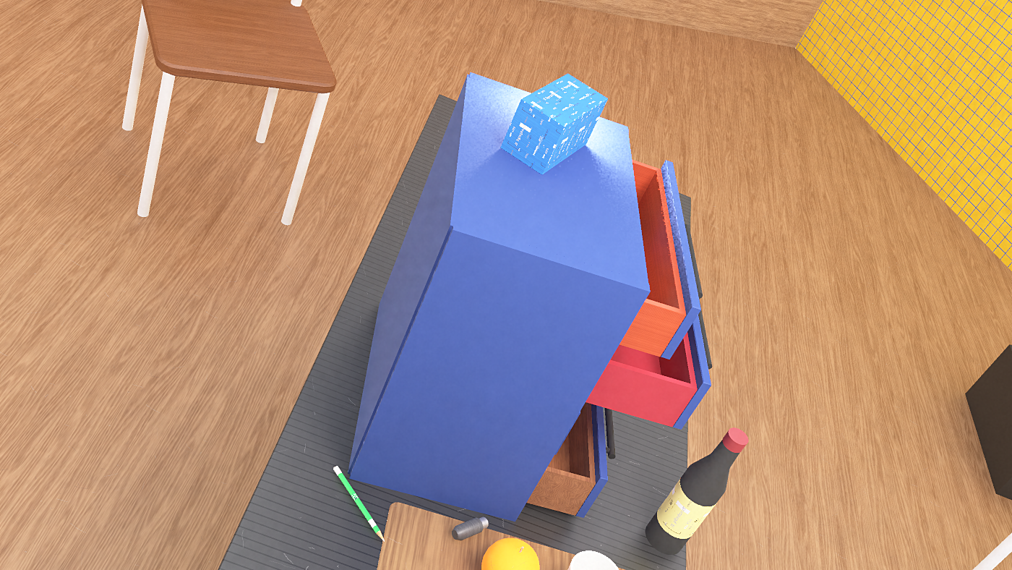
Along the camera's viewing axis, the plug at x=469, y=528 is 1.41 m out.
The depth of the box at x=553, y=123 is 1.29 m.
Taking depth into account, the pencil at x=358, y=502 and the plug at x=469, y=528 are 0.15 m apart.
